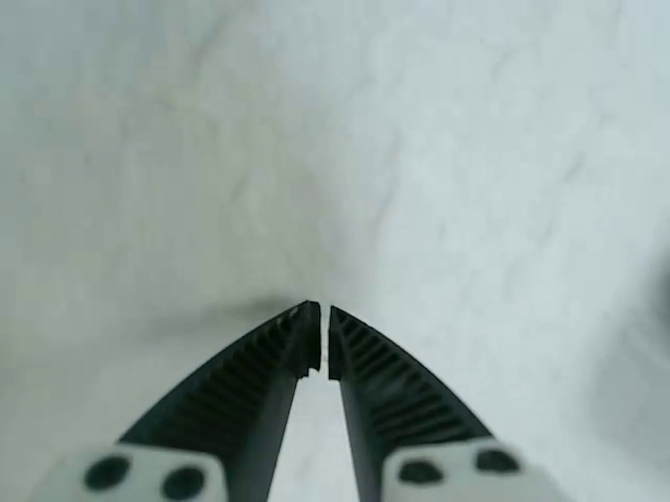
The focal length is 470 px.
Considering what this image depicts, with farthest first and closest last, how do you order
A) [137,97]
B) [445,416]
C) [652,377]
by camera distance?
[652,377]
[137,97]
[445,416]

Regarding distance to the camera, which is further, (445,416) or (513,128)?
(513,128)

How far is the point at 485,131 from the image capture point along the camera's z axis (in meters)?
0.127

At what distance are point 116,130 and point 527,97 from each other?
106 mm

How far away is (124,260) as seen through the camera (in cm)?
11.9

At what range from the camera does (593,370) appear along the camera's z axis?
0.140 m

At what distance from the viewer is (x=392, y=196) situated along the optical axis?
0.412 feet

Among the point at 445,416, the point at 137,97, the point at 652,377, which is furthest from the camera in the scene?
the point at 652,377

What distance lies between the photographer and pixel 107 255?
0.118 meters

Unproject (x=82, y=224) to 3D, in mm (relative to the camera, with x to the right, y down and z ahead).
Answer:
(-65, -7, 116)

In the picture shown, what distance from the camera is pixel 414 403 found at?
9.0 cm

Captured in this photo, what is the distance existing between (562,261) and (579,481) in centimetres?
6.9

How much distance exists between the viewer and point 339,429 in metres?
0.131

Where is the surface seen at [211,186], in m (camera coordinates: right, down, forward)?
(-0.034, -0.016, 0.120)

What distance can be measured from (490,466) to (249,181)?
0.276 feet

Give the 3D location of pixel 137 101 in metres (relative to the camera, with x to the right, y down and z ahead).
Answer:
(-0.051, -0.036, 0.115)

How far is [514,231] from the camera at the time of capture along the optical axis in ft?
0.431

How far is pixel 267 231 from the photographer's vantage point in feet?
0.402

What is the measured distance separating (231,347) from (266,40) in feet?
0.245

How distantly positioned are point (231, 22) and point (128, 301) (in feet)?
0.243

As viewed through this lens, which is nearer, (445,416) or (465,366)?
(445,416)

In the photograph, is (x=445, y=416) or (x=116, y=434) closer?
(x=445, y=416)

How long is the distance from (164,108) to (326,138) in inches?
1.57
